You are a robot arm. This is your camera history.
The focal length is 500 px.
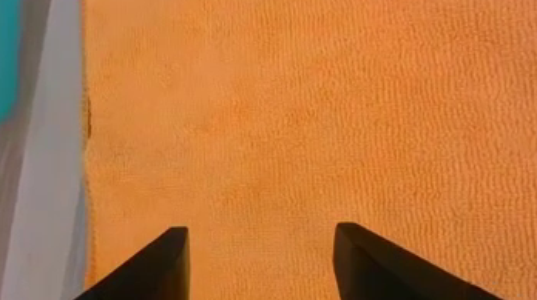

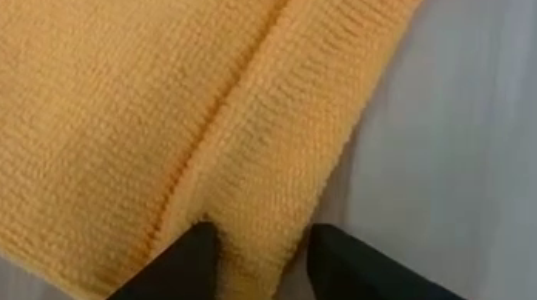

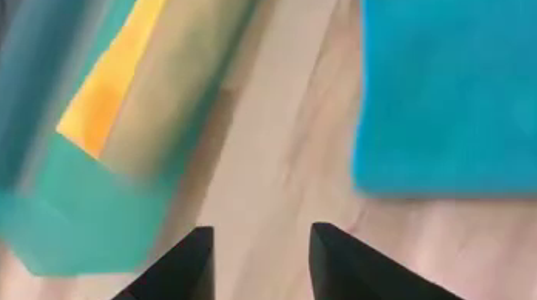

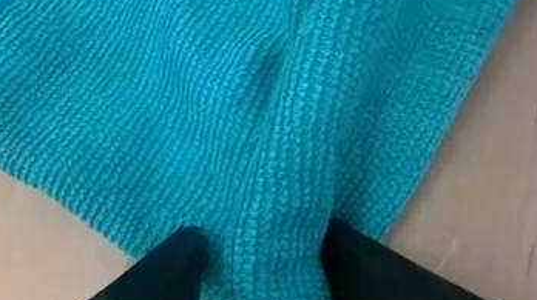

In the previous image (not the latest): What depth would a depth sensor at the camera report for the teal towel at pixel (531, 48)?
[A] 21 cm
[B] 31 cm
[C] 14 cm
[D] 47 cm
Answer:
[A] 21 cm
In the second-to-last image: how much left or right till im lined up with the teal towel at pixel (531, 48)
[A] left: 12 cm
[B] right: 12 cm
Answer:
[B] right: 12 cm
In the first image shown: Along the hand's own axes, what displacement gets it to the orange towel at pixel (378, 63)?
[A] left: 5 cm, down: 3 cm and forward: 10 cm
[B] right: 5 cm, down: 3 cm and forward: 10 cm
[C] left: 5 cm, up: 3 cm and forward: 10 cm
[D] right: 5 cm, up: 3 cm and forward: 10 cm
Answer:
[D] right: 5 cm, up: 3 cm and forward: 10 cm
